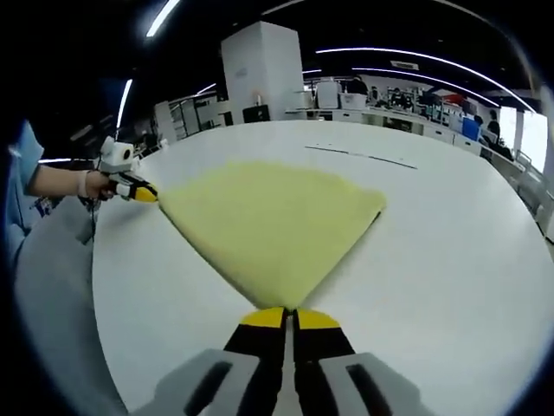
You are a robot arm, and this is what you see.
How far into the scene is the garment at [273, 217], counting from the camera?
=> 20.7 cm
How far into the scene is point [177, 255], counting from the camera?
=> 18.3 cm
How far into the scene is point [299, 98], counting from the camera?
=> 212.3 cm
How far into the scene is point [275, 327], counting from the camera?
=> 8.3 cm
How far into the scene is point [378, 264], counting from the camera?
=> 14.8 cm
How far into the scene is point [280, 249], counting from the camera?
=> 16.5 cm
